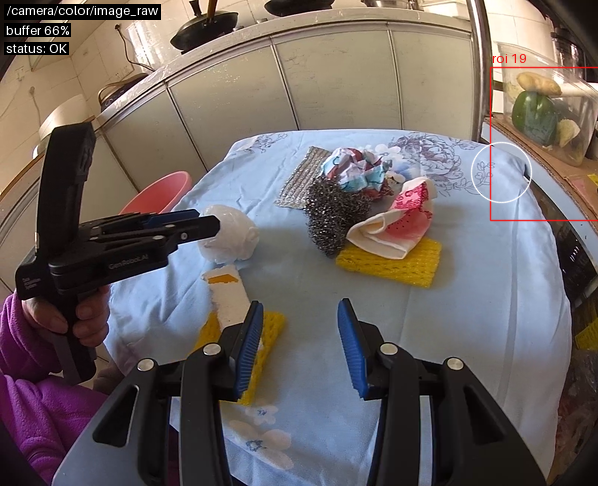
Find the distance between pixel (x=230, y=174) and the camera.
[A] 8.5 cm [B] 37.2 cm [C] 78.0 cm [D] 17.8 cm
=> [B]
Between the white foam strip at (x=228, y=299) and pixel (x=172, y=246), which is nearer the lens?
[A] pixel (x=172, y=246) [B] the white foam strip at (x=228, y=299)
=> [A]
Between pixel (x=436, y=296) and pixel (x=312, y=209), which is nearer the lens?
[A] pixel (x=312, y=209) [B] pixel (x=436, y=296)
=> [B]
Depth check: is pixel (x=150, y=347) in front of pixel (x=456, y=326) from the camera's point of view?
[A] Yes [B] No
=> [B]
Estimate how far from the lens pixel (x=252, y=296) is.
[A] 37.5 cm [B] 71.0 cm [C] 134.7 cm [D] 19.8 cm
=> [D]
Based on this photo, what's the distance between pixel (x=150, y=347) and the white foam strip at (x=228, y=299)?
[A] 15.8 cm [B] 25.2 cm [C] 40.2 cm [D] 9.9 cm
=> [D]
